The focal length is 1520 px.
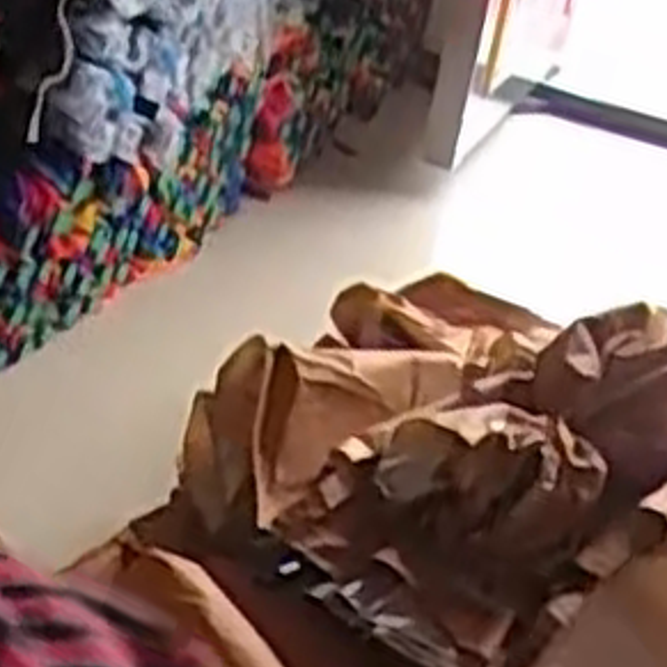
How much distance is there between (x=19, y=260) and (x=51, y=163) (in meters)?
0.10

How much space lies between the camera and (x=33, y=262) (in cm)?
145.9

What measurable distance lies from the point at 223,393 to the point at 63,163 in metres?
0.38

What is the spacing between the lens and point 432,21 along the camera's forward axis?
221.6 centimetres

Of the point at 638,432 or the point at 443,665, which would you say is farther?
the point at 638,432

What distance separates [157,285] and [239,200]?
5.98 inches

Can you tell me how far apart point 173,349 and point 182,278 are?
8.5cm

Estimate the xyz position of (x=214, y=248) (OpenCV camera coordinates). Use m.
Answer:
(-0.144, -0.103, 1.834)

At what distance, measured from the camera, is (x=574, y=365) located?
1187 mm

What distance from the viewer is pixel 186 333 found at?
1.80m

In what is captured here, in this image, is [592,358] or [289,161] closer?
[592,358]

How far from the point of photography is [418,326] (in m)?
1.42

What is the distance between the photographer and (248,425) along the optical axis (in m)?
1.13

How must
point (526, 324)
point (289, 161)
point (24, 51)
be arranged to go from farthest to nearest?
1. point (289, 161)
2. point (526, 324)
3. point (24, 51)

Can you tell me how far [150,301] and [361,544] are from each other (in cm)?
79.4

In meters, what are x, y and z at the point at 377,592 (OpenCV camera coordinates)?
(0.030, 0.178, 1.051)

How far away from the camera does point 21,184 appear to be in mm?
1402

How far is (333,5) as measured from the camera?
6.211 ft

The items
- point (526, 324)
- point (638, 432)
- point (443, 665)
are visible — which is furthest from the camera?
point (526, 324)

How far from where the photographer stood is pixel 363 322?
151.3 cm

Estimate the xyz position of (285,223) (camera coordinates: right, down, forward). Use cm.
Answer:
(-6.0, -13.8, 189.6)

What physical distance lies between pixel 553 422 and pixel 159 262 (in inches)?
29.15

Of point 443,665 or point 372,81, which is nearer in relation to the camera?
point 443,665
